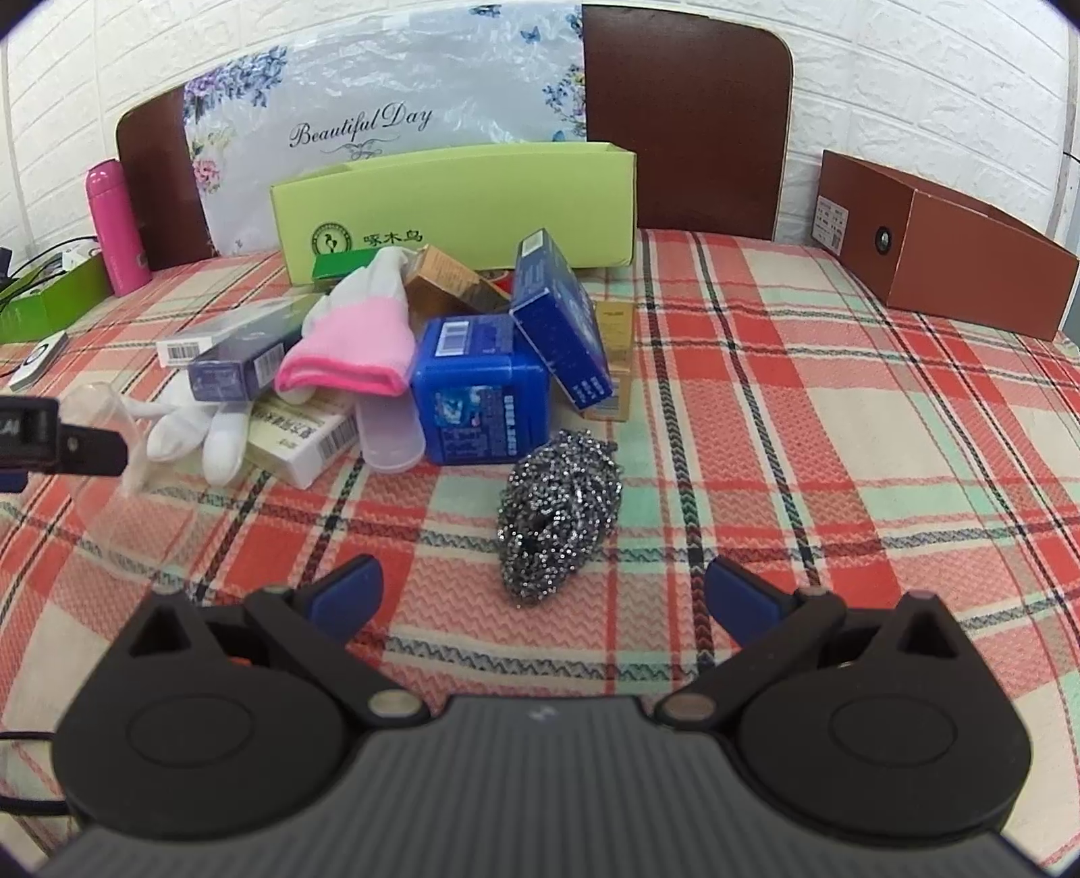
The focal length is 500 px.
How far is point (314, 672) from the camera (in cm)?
6.1
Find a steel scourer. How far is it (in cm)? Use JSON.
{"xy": [556, 512], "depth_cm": 16.8}
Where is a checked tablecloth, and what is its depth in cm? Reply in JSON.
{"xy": [843, 419], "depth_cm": 25.6}
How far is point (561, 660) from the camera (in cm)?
16.0
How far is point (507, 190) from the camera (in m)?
0.329
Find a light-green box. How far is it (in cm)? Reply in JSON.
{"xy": [472, 202], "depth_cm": 33.4}
